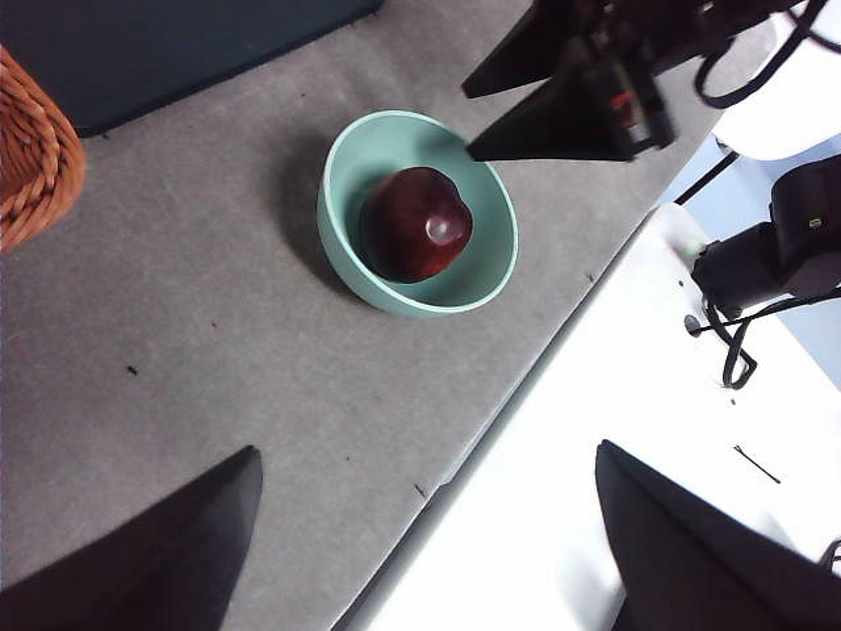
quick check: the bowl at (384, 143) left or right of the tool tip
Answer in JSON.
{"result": "left"}
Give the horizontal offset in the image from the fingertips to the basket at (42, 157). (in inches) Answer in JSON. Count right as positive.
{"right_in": -5.9}
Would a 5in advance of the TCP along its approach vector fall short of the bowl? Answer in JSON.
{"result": true}
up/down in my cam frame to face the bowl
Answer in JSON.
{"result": "up"}
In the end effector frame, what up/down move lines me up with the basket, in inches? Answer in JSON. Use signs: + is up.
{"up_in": 1.9}
